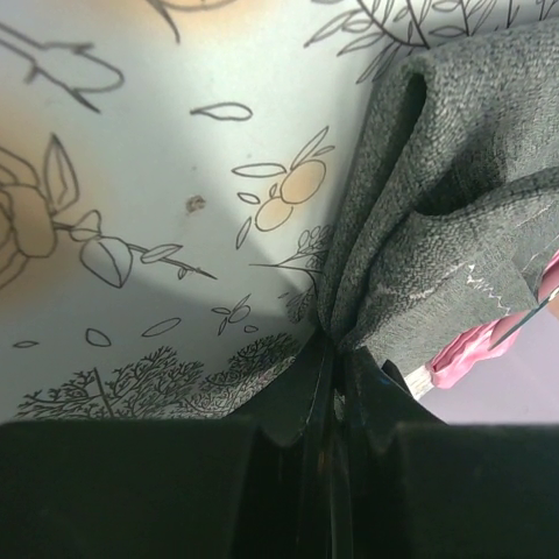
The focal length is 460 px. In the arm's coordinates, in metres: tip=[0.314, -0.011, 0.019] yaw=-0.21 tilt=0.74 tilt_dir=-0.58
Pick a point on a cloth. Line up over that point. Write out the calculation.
Cloth: at (503, 140)
Spot straight below the gripper: (331, 331)
Gap right in the image ≈ 0.039 m
Gap up in the image ≈ 0.070 m
Image right, in the arm's axes = (cos(yaw), sin(yaw)) = (cos(-0.21), sin(-0.21)) = (0.978, -0.208)
Image up, in the arm's axes = (-sin(yaw), cos(yaw)) = (0.208, 0.978)
Move = gap right * image right + gap up * image up = 0.039 * (0.978, -0.208) + 0.070 * (0.208, 0.978) = (0.053, 0.060) m
Goal = tip + move = (0.314, -0.011) + (0.053, 0.060) = (0.367, 0.049) m
Distance to move = sqrt(0.053^2 + 0.060^2) = 0.080 m
Already lined up (within 0.02 m)? 0.080 >= 0.02, so no
